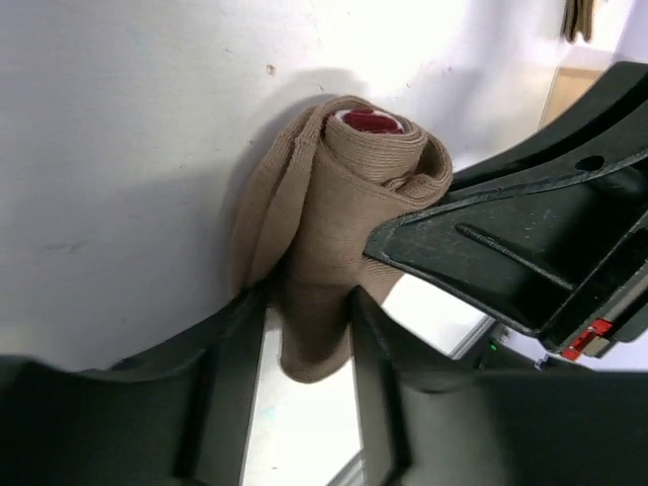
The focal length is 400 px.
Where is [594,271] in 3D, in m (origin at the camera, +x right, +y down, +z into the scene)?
(0.095, 0.009, 0.137)

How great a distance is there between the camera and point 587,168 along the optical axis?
4.99 inches

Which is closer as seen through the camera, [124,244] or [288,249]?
[124,244]

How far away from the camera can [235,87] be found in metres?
0.115

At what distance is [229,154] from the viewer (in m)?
0.122

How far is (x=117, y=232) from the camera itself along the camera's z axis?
10.5cm

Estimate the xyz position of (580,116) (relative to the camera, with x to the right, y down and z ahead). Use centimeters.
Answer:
(9.6, -4.8, 14.6)

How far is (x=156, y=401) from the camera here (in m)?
0.053

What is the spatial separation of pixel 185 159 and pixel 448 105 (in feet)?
0.526

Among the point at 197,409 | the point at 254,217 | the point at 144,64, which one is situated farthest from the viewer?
the point at 254,217

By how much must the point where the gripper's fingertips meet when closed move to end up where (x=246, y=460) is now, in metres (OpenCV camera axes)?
(-0.032, 0.088, 0.045)

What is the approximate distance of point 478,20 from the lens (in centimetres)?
20.9

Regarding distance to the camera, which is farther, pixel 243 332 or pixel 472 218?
pixel 472 218

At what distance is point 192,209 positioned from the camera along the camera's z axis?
0.392 feet

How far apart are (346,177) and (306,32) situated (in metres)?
0.053

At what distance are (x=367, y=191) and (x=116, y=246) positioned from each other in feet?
0.232

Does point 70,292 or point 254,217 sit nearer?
point 70,292

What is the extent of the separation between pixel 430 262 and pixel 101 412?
12.1 centimetres

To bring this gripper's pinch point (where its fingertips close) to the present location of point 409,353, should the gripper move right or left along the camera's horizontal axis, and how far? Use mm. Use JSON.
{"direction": "right", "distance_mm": 24}

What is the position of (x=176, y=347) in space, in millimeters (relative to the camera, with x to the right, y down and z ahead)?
(-31, 22, 85)

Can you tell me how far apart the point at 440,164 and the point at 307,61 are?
56 millimetres

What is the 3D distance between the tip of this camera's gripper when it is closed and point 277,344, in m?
0.044

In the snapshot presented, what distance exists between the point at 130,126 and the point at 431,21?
0.144 metres

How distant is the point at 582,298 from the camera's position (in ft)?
0.459

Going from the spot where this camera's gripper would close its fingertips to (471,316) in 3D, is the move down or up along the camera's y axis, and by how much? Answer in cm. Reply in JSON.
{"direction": "down", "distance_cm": 6.1}

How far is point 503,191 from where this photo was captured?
13.2cm

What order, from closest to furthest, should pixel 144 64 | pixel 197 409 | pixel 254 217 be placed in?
pixel 197 409 → pixel 144 64 → pixel 254 217
